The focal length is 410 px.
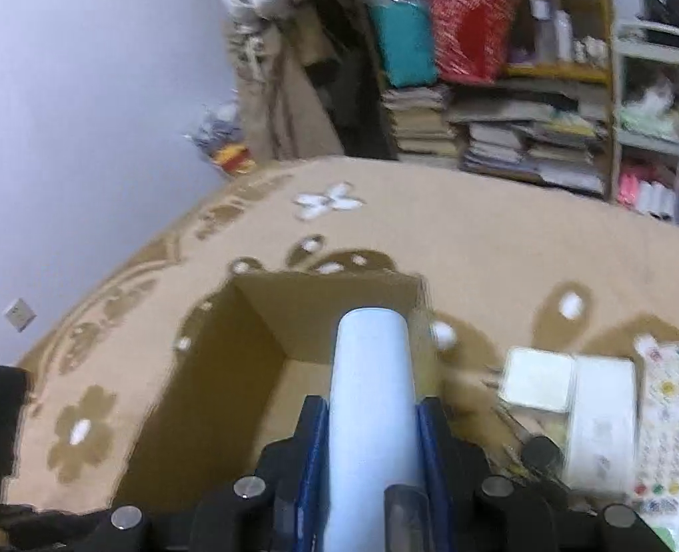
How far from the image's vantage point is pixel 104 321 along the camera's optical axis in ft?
1.695

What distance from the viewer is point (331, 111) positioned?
4.302 feet

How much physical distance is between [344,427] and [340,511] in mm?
25

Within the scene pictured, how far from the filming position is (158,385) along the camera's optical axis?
1.245ft

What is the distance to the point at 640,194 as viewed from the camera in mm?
867

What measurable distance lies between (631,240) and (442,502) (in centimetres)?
40.2

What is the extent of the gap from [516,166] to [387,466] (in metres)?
1.154

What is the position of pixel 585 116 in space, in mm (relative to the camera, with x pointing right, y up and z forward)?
(644, 441, 897)

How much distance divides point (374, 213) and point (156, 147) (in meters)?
1.084

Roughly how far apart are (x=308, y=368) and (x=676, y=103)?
1.048 meters

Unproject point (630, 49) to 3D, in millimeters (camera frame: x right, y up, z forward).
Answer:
(625, 521, 638)

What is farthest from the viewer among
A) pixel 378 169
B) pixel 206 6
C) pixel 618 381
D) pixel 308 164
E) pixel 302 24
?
pixel 206 6

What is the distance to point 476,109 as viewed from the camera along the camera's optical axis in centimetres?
105.8

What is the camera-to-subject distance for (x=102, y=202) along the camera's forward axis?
1.184m

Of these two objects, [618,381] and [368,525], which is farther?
[618,381]

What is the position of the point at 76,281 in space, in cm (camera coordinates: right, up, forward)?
(-88.3, -0.4, 117.7)

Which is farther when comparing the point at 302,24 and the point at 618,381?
the point at 302,24

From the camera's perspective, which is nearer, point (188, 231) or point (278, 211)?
point (278, 211)

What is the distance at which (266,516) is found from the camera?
0.072m

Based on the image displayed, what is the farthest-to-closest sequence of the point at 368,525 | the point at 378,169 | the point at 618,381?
the point at 378,169, the point at 618,381, the point at 368,525

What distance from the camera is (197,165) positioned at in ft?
4.529

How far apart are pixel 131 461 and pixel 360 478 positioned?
17.2 cm

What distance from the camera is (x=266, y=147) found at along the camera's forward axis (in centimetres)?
127.9
